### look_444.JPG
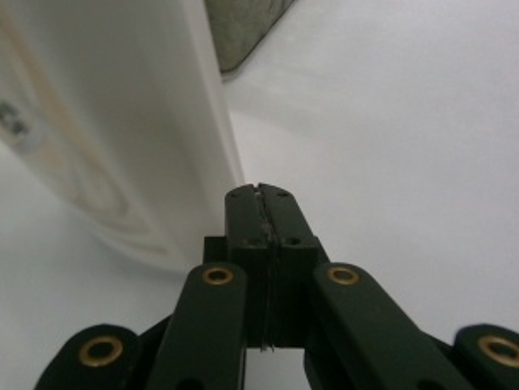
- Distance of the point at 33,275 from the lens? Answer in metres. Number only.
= 0.155
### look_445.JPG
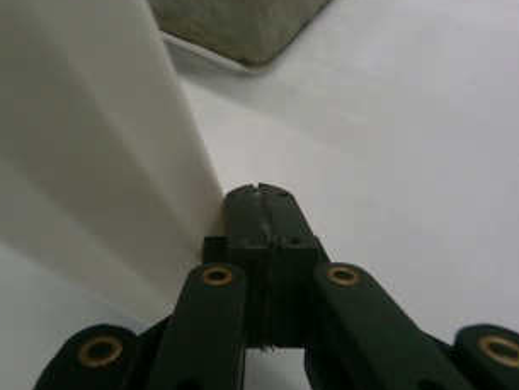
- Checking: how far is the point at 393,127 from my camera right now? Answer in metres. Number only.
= 0.158
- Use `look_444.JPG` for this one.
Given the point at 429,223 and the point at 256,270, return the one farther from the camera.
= point at 429,223
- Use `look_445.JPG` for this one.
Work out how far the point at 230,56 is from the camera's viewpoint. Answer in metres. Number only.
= 0.178
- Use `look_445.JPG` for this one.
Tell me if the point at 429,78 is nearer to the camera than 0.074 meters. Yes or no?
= no
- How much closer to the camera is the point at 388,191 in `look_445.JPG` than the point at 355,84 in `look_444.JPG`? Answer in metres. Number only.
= 0.054
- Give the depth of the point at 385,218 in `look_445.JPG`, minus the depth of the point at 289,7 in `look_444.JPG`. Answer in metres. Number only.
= -0.096
